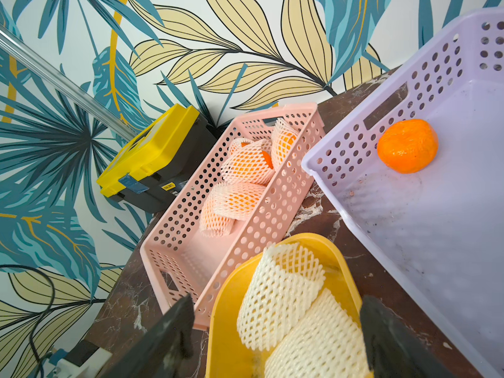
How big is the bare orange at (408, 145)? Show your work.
Actual size ≈ 5.9 cm
Endpoints: (390, 127), (427, 164)
Size in pixels = √((427 - 390)² + (164 - 127)²) = 52 px
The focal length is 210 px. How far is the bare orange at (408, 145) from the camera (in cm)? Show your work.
Distance = focal length · actual size / size in pixels = 210 · 5.9 / 52 = 23.8 cm
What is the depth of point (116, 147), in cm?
72.6
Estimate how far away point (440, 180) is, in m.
0.241
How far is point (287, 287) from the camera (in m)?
0.206
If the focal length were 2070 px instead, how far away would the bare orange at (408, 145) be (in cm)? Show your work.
Distance = focal length · actual size / size in pixels = 2070 · 5.9 / 52 = 234.9 cm
